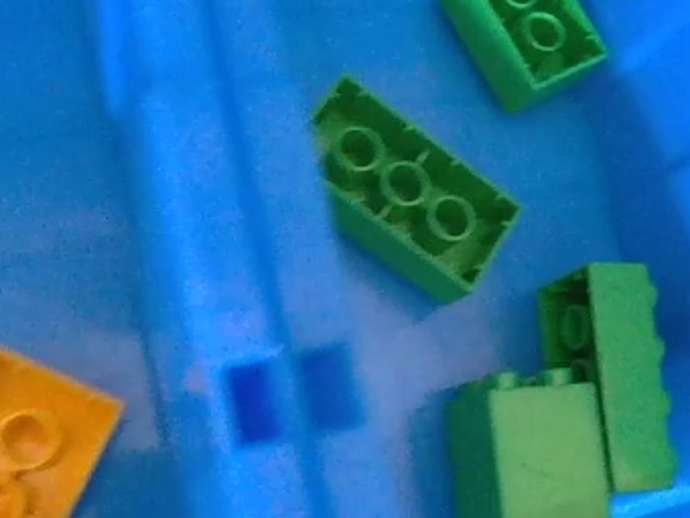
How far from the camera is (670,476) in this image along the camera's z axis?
20.6cm

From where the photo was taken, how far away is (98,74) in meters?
0.230

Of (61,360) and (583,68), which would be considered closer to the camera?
(61,360)

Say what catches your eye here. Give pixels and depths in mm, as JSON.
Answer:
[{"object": "blue tray", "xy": [210, 198], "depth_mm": 115}]

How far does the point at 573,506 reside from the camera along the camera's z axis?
0.196 metres

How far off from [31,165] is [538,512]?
0.160m

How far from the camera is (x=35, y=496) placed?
177mm

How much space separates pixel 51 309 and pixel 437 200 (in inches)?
4.29

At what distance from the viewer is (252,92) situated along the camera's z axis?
0.121 metres

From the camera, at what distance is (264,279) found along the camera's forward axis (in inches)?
4.49

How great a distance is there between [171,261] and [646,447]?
0.485 feet

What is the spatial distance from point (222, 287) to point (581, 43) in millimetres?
182

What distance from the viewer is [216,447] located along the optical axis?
0.108m

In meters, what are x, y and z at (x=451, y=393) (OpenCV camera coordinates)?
(0.031, 0.039, 0.230)

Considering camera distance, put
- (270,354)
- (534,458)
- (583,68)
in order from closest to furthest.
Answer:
1. (270,354)
2. (534,458)
3. (583,68)

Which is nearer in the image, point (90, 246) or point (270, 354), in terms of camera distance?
point (270, 354)

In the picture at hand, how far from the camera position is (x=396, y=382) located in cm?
22.7

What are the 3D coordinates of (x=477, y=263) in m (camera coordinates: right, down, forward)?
(0.038, 0.001, 0.223)
